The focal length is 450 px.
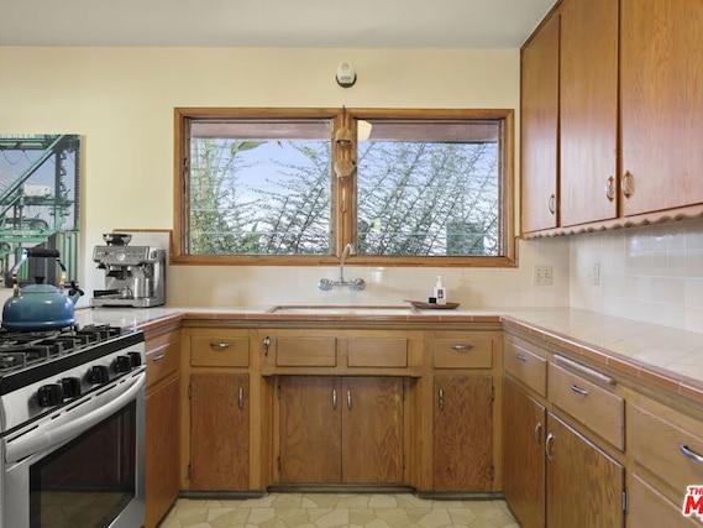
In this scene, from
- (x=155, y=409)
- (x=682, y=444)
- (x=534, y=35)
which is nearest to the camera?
(x=682, y=444)

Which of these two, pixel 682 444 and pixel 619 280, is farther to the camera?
pixel 619 280

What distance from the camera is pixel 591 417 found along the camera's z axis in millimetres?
1316

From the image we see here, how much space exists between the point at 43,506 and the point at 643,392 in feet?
4.90

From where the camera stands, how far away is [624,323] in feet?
6.20

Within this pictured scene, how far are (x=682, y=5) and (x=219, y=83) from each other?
225cm

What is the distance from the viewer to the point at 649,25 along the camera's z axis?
1.45 metres

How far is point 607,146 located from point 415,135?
1.23m

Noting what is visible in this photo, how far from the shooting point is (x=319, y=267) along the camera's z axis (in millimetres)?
2674

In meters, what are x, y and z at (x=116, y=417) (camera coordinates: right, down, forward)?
(-0.78, 0.51, 1.48)

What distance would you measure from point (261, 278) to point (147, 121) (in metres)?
1.16

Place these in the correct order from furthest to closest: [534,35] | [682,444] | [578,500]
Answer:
[534,35] > [578,500] > [682,444]

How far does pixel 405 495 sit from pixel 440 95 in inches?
86.8

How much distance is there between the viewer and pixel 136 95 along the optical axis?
267 cm

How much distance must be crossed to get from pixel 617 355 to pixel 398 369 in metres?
1.10

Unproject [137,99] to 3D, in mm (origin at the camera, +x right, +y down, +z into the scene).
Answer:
(-1277, -981, 2667)

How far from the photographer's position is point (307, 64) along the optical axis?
105 inches

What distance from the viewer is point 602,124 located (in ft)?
5.71

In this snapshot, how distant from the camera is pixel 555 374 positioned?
1.56m

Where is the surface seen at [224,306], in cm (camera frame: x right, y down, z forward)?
(-75, 25, 263)

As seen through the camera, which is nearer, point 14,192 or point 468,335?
point 468,335

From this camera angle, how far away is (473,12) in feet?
7.61

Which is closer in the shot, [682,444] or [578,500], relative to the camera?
[682,444]
